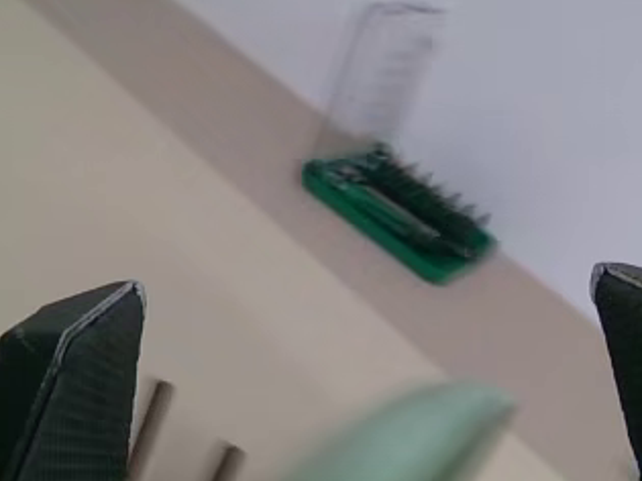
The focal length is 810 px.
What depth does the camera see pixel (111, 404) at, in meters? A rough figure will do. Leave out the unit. 0.09
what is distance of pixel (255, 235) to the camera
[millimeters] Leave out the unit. 599
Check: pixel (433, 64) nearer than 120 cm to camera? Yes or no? yes
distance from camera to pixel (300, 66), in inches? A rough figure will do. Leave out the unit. 31
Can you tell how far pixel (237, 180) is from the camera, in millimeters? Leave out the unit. 664
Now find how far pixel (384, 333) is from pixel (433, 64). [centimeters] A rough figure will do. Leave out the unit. 27
